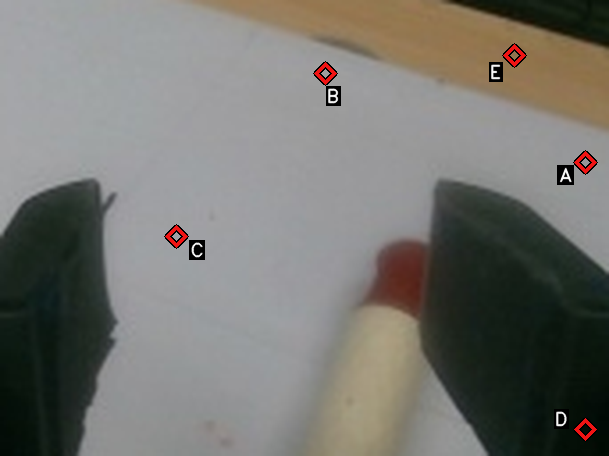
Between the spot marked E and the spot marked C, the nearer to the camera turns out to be the spot marked C.
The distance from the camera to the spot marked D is 7.9 cm.
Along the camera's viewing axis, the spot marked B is 31.8 cm out.
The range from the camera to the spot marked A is 30.3 cm.
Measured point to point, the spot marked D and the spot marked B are 25.3 cm apart.
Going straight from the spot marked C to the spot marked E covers 21.1 cm.
